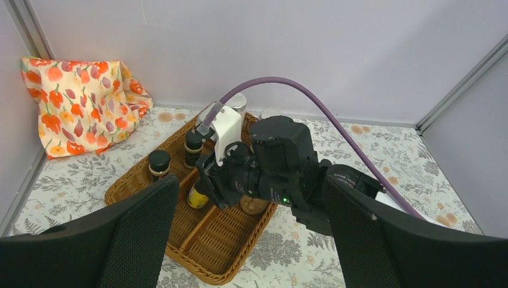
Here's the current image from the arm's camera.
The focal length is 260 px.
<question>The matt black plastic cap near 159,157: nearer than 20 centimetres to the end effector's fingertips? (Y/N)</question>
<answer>N</answer>
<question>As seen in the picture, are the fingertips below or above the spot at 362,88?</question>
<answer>Below</answer>
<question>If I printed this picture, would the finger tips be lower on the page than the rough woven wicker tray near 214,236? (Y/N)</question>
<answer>N</answer>
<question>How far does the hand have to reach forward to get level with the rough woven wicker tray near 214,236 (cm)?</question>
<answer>Approx. 11.9 centimetres</answer>
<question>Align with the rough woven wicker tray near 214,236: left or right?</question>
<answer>Left</answer>
